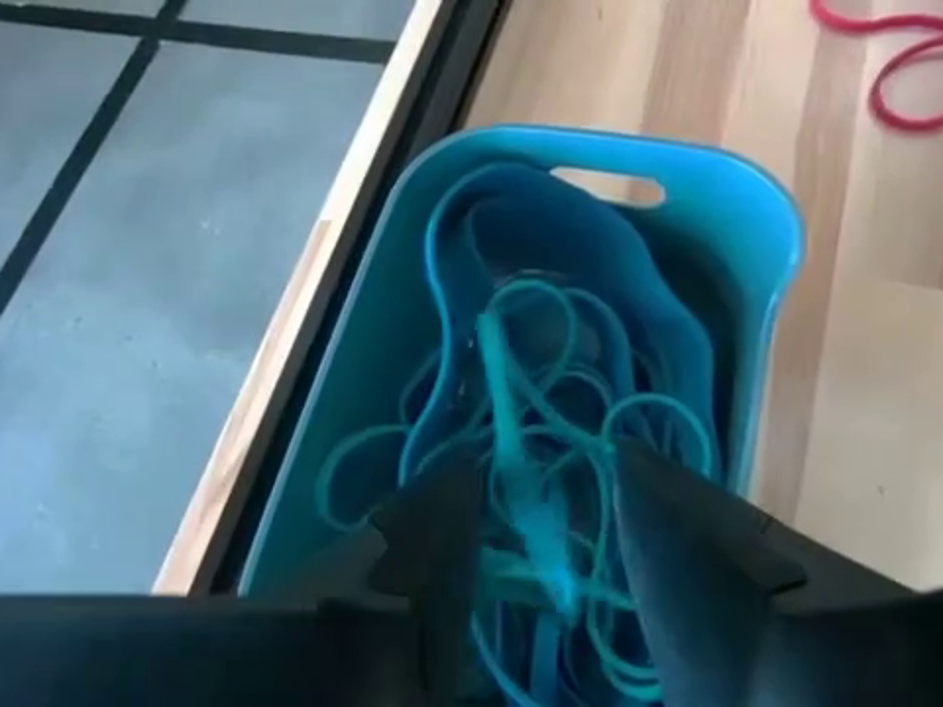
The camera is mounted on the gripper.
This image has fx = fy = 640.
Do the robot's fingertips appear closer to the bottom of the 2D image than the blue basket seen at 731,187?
Yes
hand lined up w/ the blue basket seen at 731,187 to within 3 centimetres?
No
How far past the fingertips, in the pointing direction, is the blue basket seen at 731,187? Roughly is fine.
7 centimetres
